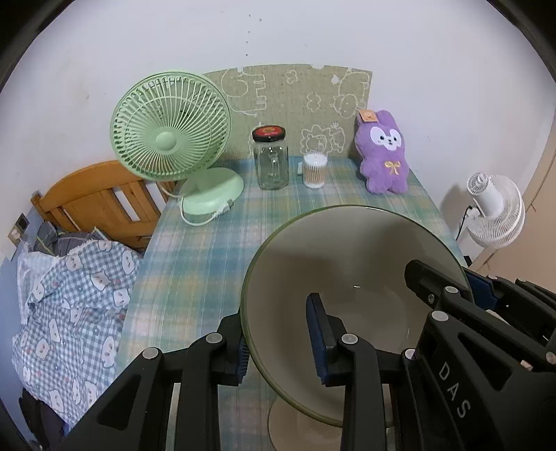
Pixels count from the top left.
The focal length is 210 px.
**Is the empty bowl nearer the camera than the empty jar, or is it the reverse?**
The empty bowl

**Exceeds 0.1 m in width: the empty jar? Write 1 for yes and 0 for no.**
0

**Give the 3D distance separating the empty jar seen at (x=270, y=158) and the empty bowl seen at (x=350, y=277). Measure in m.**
About 0.351 m

